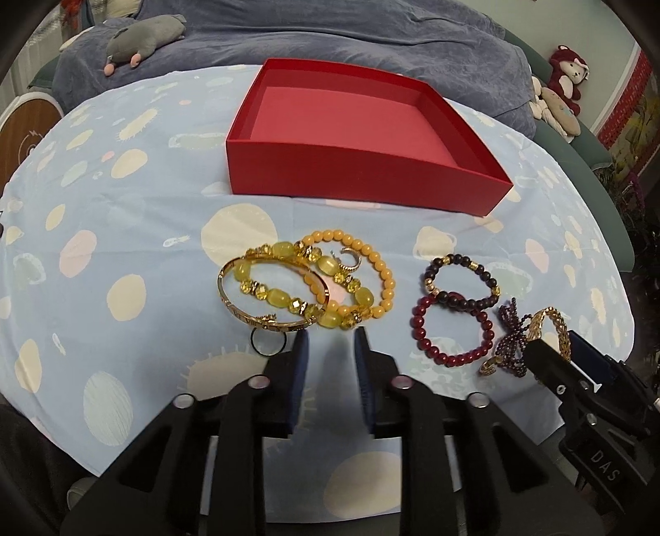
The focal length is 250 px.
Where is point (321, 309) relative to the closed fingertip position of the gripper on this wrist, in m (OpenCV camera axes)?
(-0.005, -0.011, 0.014)

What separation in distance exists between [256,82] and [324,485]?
33.3 cm

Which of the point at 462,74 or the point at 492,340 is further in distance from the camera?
the point at 462,74

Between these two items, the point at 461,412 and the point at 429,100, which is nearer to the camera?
the point at 461,412

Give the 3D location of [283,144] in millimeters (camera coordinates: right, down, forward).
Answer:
(-30, -77, 144)

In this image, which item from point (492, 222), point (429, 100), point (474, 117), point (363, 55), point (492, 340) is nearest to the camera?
point (492, 340)

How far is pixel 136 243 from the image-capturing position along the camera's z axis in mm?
145

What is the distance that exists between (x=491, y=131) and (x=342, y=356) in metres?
0.516

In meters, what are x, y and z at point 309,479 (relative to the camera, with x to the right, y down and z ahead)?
(-0.011, 0.110, 0.098)

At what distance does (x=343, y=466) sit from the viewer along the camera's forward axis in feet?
0.343

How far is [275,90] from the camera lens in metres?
0.284

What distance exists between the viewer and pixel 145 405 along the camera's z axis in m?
0.099

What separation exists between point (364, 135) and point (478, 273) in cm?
18.5

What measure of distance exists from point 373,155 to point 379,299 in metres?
0.095

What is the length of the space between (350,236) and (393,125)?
0.201m

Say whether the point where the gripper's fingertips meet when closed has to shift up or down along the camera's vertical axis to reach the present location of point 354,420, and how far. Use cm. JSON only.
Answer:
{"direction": "down", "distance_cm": 4.8}

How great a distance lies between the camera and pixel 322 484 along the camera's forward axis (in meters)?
0.097

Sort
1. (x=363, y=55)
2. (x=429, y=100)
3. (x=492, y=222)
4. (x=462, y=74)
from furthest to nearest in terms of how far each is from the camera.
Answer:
1. (x=462, y=74)
2. (x=363, y=55)
3. (x=429, y=100)
4. (x=492, y=222)

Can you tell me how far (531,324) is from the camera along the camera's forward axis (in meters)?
0.121

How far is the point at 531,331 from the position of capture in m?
0.117

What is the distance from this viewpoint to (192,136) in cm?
21.0

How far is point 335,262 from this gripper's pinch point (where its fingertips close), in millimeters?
49

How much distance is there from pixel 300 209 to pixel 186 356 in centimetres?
12.4

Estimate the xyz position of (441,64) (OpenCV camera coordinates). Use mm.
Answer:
(485, -887, 757)

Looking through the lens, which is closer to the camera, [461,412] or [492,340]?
[461,412]

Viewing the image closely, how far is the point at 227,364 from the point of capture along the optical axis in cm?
12.3

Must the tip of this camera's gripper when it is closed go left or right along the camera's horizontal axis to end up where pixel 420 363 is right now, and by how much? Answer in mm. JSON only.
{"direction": "right", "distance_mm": 55}
